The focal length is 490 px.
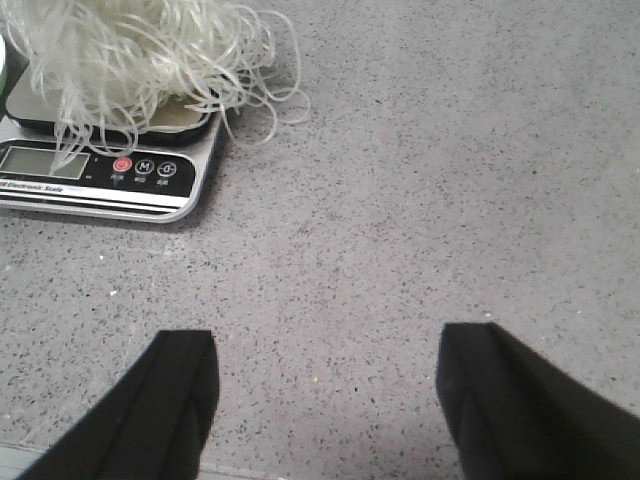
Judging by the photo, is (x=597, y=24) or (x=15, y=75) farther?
(x=597, y=24)

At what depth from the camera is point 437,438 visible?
251mm

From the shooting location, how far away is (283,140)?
1.193 feet

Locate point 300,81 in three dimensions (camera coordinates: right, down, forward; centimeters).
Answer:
(-1.3, -11.9, 40.0)

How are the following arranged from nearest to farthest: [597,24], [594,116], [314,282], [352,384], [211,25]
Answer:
[352,384], [314,282], [211,25], [594,116], [597,24]

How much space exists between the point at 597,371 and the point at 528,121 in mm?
192

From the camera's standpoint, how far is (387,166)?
35.1 cm

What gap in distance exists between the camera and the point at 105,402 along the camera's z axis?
0.268ft

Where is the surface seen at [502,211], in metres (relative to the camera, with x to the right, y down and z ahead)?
(0.124, -0.011, 0.331)

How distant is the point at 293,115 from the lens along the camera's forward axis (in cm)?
37.8

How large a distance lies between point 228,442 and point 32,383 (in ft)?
0.362

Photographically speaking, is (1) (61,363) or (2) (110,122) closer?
(1) (61,363)

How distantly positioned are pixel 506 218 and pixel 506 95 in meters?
0.122

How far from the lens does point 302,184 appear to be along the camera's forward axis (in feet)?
1.117

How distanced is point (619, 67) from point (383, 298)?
0.992ft

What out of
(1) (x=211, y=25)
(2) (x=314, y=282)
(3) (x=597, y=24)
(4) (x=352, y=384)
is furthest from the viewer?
(3) (x=597, y=24)

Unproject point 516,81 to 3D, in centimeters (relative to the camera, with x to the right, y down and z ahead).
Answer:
(16.2, -12.0, 40.4)

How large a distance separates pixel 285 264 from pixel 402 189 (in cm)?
9.9

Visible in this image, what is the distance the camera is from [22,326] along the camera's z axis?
28.0 cm

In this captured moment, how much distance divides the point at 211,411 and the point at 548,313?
245 millimetres

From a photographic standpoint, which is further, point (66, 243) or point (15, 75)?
point (15, 75)

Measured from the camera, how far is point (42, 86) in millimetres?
320

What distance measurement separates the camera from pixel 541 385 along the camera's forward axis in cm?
8.0
